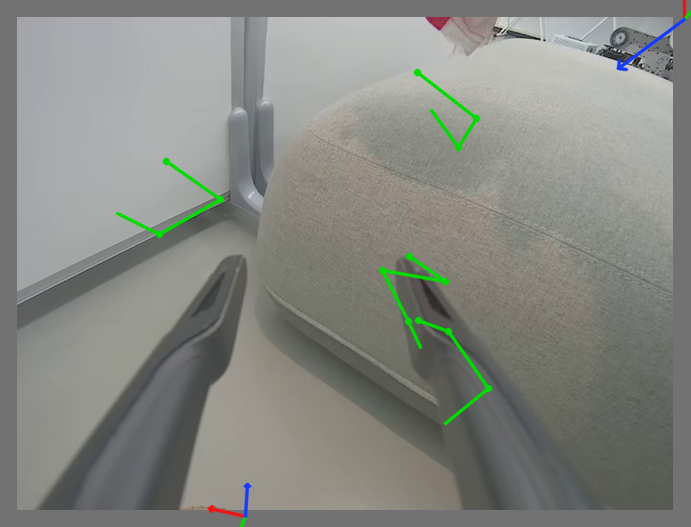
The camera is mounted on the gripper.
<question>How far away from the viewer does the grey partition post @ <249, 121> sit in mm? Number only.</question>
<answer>666</answer>
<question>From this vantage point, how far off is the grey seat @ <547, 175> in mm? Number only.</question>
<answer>342</answer>
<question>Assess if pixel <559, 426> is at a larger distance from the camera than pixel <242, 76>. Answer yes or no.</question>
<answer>no</answer>
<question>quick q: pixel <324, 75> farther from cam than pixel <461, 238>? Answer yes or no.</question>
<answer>yes</answer>
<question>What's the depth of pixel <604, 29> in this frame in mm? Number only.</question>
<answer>3073</answer>
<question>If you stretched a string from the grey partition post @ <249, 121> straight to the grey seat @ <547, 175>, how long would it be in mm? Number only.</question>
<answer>516</answer>
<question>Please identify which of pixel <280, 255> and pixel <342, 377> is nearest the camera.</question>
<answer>pixel <280, 255></answer>
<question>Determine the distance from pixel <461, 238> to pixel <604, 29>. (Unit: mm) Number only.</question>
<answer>3929</answer>
